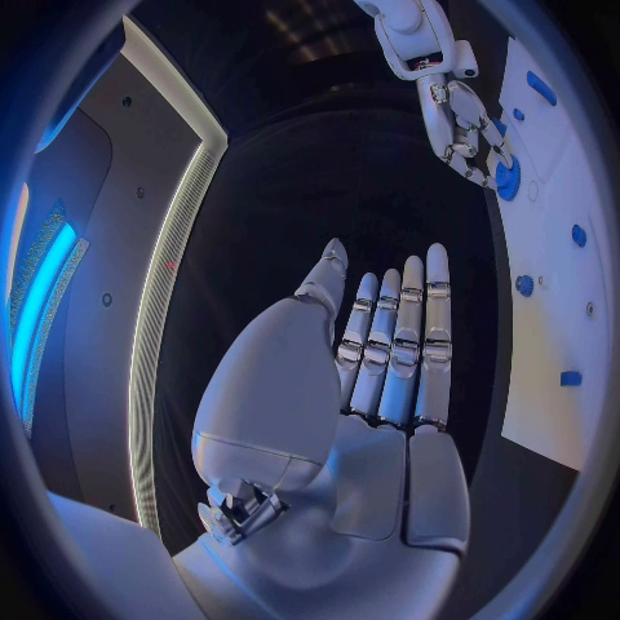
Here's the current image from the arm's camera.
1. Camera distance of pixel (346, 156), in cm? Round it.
54 cm
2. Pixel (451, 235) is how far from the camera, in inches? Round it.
13 in
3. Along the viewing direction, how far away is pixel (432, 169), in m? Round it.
0.39 m
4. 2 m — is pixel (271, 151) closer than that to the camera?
yep
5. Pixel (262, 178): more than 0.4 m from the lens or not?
yep
